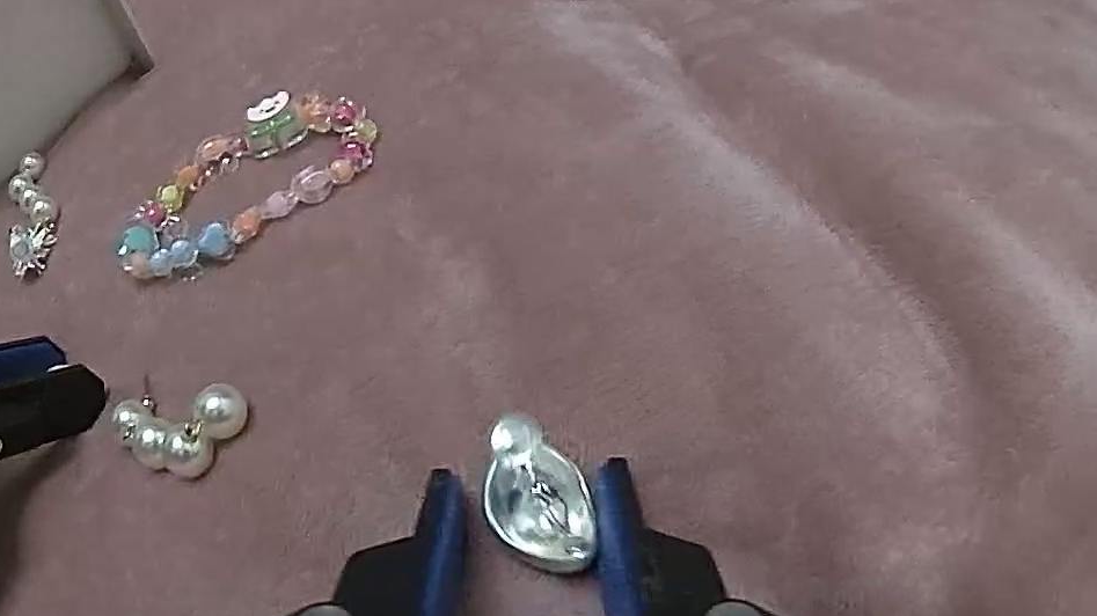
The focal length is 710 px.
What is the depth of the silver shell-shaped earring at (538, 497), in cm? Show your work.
Physical size ≈ 1.8 cm
Opposite edges: (496, 536), (575, 465)
Size in pixels = √((575 - 496)² + (536 - 465)²) = 106 px
Depth = focal length · physical size / size in pixels = 710 · 1.8 / 106 = 12.1 cm
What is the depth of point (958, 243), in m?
0.134
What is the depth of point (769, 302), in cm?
13.8
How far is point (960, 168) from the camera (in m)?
0.147
